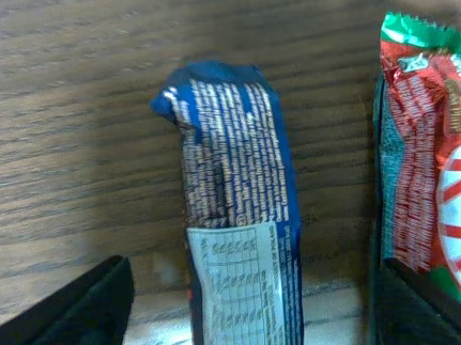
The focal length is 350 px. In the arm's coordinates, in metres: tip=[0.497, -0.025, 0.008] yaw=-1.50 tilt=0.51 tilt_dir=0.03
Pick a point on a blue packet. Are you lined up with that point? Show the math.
Blue packet: pixel (217, 98)
Where the gripper would land: (248, 276)
Offset right in the image ≈ -0.009 m
Offset up in the image ≈ 0.046 m
Image right, in the arm's axes = (cos(yaw), sin(yaw)) = (cos(-1.50), sin(-1.50)) = (0.071, -0.997)
Image up, in the arm's axes = (-sin(yaw), cos(yaw)) = (0.997, 0.071)
Move = offset right × image right + offset up × image up = -0.009 × (0.071, -0.997) + 0.046 × (0.997, 0.071) = (0.045, 0.012) m
New position = tip + move = (0.497, -0.025) + (0.045, 0.012) = (0.542, -0.013) m
Length of the move = √(0.045² + 0.012²) = 0.047 m
Lined up (within 0.02 m)? 0.047 ≥ 0.02, so no
